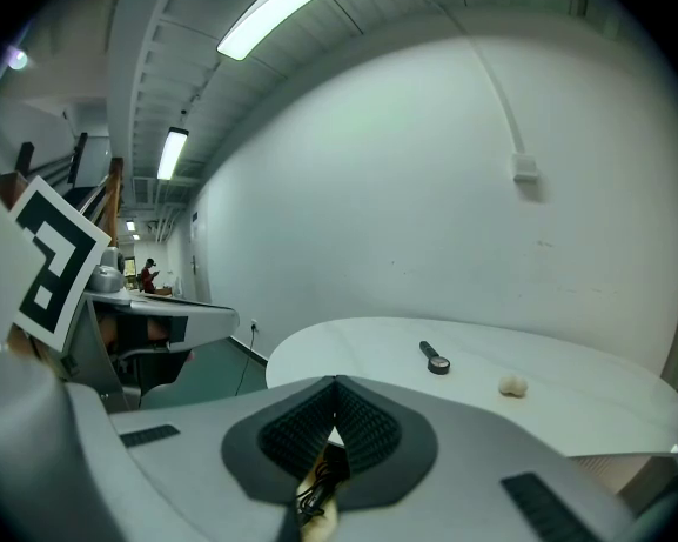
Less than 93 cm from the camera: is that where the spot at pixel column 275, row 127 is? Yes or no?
No.
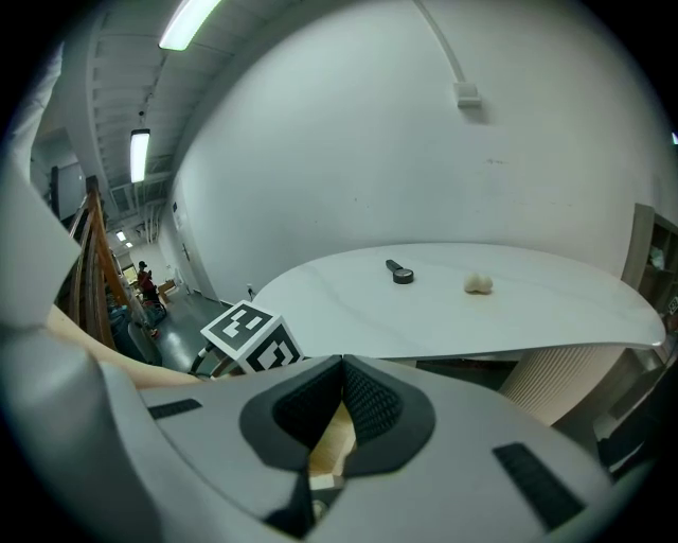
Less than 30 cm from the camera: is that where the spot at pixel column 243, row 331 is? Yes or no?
Yes.
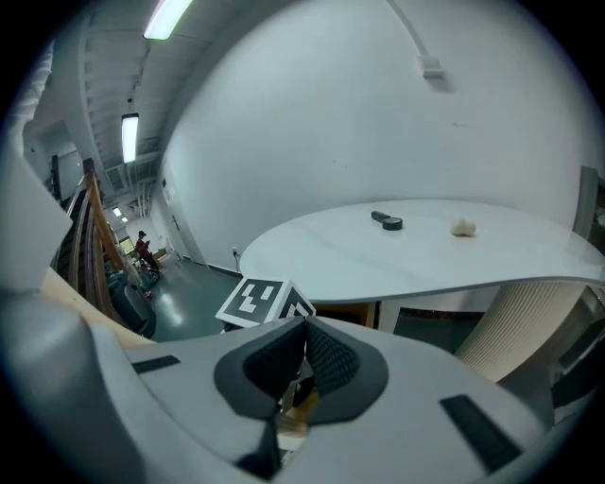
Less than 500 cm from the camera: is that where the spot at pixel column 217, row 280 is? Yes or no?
Yes.
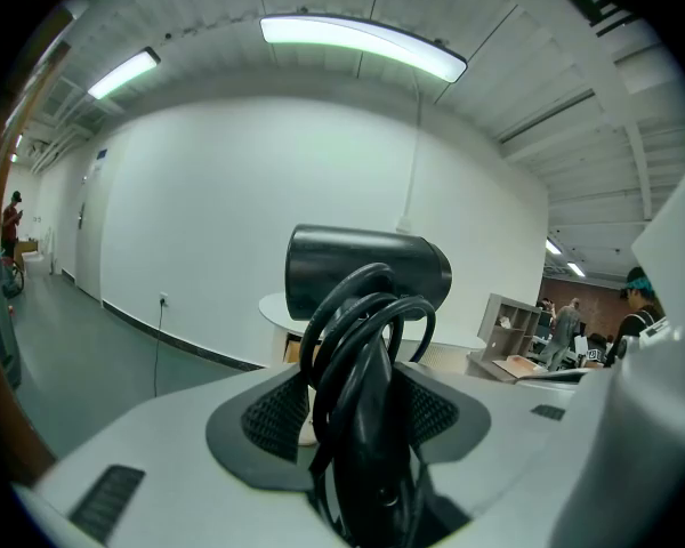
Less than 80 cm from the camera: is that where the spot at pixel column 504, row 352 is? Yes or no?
No.
